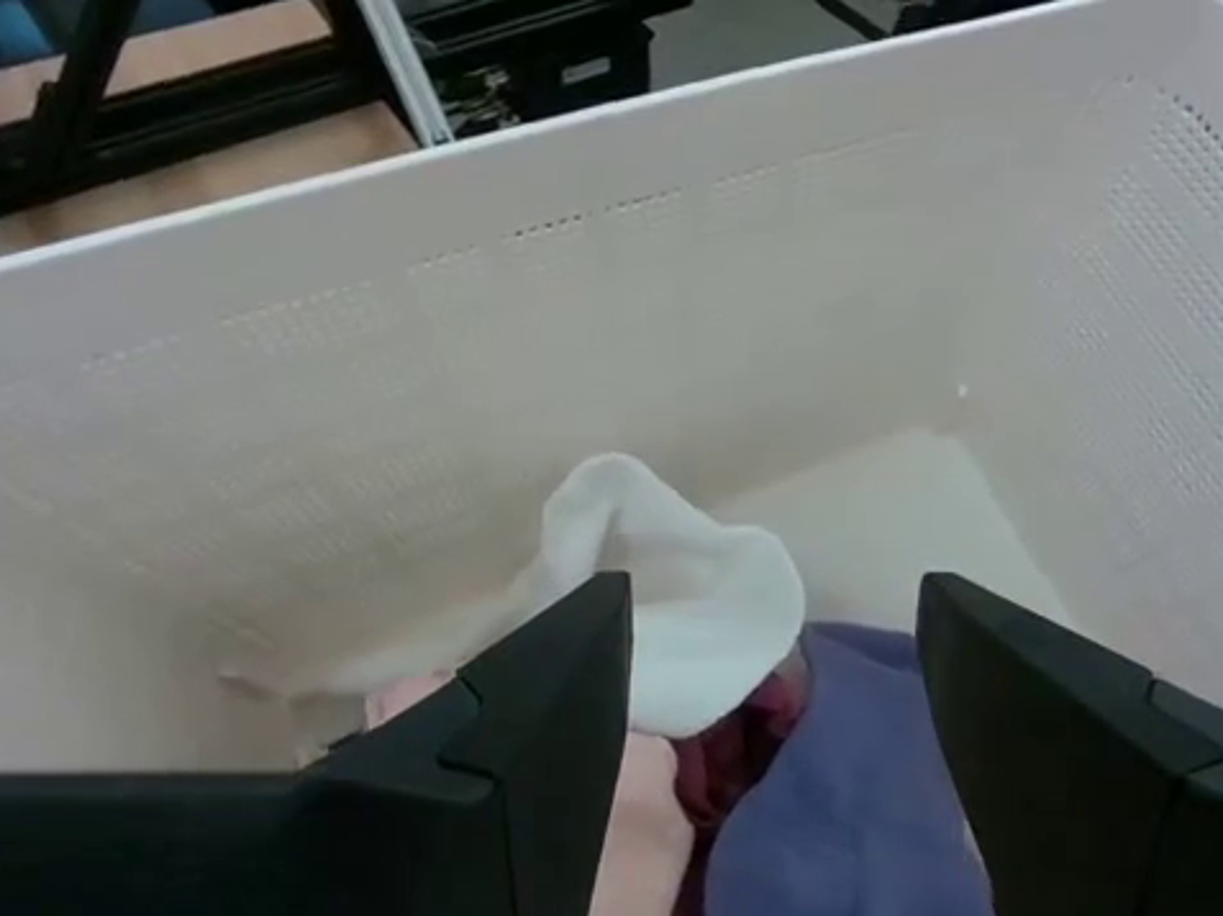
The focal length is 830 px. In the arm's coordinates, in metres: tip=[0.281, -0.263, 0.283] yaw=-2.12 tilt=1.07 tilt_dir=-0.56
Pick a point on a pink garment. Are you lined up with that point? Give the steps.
Pink garment: at (649, 830)
Where the gripper would land if lowered straight down: (742, 886)
Error right in the picture ≈ -0.023 m
Error up in the picture ≈ 0.011 m
Picture right, in the arm's axes = (cos(yaw), sin(yaw)) = (cos(-2.12), sin(-2.12)) = (-0.522, -0.853)
Picture up, in the arm's axes = (-sin(yaw), cos(yaw)) = (0.853, -0.522)
Move = error right × picture right + error up × picture up = -0.023 × (-0.522, -0.853) + 0.011 × (0.853, -0.522) = (0.021, 0.014) m
Goal = tip + move = (0.281, -0.263) + (0.021, 0.014) = (0.302, -0.249) m
Distance to move = √(0.021² + 0.014²) = 0.025 m
Lined up (within 0.02 m)? 0.025 ≥ 0.02, so no
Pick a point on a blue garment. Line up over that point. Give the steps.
Blue garment: at (842, 845)
Where the gripper would land if lowered straight down: (742, 886)
Error right in the picture ≈ 0.028 m
Error up in the picture ≈ 0.012 m
Picture right, in the arm's axes = (cos(yaw), sin(yaw)) = (cos(-2.12), sin(-2.12)) = (-0.522, -0.853)
Picture up, in the arm's axes = (-sin(yaw), cos(yaw)) = (0.853, -0.522)
Move = error right × picture right + error up × picture up = 0.028 × (-0.522, -0.853) + 0.012 × (0.853, -0.522) = (-0.004, -0.030) m
Goal = tip + move = (0.281, -0.263) + (-0.004, -0.030) = (0.277, -0.293) m
Distance to move = √((-0.004)² + (-0.030)²) = 0.030 m
Lined up to begin with (within 0.02 m)? 0.030 ≥ 0.02, so no
